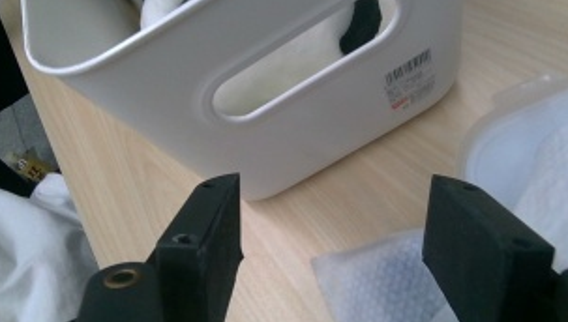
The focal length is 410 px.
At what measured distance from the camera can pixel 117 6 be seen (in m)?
0.269

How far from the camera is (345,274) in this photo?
164 mm

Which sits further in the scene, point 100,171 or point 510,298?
point 100,171

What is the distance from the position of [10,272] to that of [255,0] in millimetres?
359

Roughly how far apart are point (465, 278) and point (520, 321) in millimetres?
13

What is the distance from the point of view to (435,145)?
23.6 centimetres

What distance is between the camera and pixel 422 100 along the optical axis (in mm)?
219

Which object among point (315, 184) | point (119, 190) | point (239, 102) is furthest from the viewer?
point (119, 190)

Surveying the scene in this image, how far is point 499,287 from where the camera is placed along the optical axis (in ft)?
0.224

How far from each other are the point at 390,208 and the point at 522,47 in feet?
0.416

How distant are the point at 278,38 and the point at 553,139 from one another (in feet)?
0.409

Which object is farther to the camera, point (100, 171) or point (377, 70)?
point (100, 171)

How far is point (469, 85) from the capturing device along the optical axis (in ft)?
0.803

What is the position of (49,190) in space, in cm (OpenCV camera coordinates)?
(-26.7, 3.3, 46.8)

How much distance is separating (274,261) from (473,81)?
0.162m

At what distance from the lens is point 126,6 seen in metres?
0.284

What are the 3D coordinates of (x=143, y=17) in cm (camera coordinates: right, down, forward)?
(-7.8, -8.0, 23.2)

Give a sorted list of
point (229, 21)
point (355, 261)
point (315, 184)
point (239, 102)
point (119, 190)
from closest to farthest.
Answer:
point (229, 21), point (355, 261), point (239, 102), point (315, 184), point (119, 190)

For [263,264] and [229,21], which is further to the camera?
[263,264]

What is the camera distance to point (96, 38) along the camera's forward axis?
21.6cm

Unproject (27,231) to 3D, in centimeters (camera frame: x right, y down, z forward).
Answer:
(-25.3, 7.0, 40.3)

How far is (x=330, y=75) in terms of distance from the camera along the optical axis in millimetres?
174
